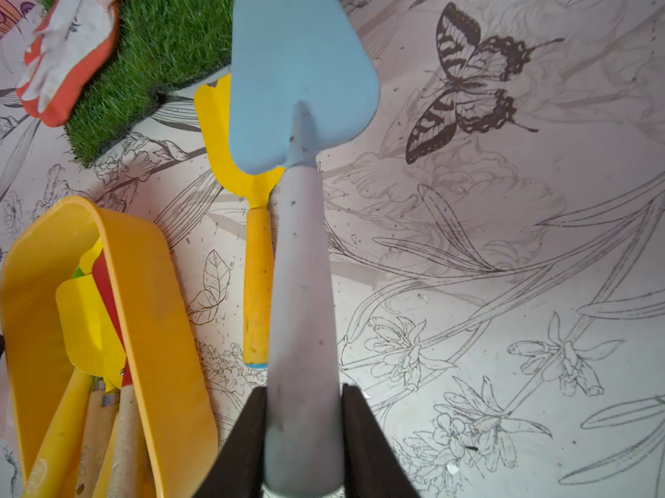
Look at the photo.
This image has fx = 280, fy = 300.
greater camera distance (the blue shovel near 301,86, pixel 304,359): the blue shovel near 301,86
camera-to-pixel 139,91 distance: 232 millimeters
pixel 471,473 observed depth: 169 millimeters
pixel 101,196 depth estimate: 282 millimeters
